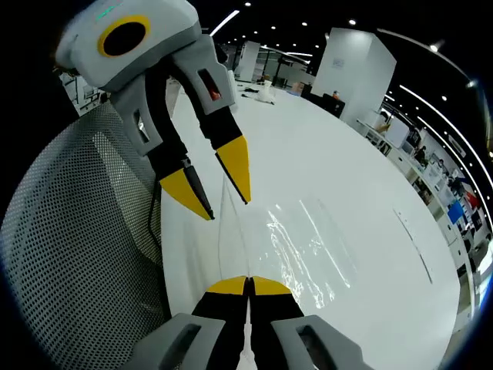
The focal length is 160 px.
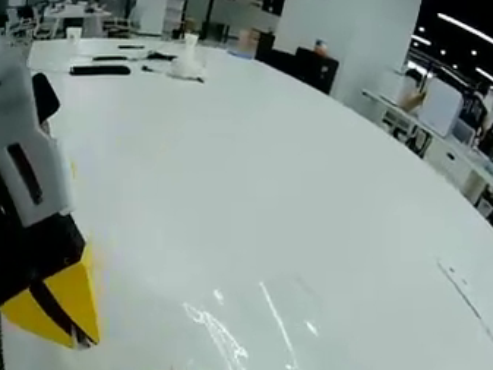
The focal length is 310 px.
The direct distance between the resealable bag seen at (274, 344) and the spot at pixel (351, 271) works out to 15.8 centimeters.
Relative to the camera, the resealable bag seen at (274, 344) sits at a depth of 23.5 centimeters.
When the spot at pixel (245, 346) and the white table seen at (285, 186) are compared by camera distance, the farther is the white table seen at (285, 186).
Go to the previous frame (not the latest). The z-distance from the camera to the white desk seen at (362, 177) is 42.7 centimeters.
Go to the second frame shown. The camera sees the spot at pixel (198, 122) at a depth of 58.5 centimeters.
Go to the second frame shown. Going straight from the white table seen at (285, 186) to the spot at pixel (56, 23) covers 466.0 centimeters.
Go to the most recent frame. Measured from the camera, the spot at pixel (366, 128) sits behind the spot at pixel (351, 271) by 71.6 centimeters.
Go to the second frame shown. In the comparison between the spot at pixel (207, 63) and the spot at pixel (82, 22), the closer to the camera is the spot at pixel (207, 63).
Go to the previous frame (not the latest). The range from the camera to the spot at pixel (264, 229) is 22.7 centimeters.
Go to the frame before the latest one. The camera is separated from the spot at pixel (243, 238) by 21.0 centimeters.
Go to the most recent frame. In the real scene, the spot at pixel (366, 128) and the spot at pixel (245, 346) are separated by 101.2 centimeters, point to point.
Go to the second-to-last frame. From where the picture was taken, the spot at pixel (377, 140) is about 224.1 centimeters away.
